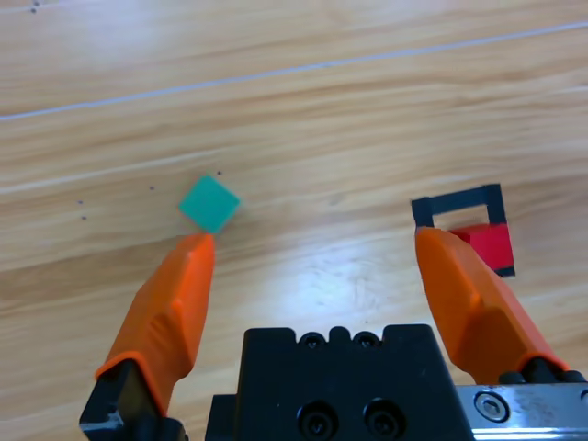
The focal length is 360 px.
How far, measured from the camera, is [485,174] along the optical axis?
38.6 cm

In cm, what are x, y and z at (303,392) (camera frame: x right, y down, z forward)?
(0.2, 3.2, 6.8)

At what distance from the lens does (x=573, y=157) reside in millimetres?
394

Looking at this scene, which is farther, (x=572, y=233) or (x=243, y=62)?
(x=572, y=233)

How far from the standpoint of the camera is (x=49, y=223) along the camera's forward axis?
0.349m

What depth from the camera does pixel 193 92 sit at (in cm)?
35.9

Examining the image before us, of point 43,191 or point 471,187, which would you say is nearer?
point 43,191

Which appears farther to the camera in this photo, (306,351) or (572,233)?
(572,233)

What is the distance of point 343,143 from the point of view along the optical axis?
0.372 m

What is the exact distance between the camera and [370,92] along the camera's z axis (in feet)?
1.227

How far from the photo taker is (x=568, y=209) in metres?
0.395

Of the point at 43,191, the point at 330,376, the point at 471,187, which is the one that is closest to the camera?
the point at 330,376

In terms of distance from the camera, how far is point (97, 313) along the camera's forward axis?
354mm

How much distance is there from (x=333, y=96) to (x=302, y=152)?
2.60 inches

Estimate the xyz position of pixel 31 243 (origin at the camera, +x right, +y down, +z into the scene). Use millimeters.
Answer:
(-254, 20, 348)

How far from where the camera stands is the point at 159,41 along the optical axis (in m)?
0.355

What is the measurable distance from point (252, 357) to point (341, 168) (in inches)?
12.37

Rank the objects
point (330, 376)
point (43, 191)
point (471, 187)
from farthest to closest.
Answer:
point (471, 187) → point (43, 191) → point (330, 376)

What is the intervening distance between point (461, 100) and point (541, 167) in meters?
0.116

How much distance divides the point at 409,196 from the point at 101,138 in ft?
1.036

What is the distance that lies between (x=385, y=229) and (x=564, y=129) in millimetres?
230

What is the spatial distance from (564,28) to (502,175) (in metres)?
0.175

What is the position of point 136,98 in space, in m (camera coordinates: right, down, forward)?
(-0.155, -0.123, 0.354)
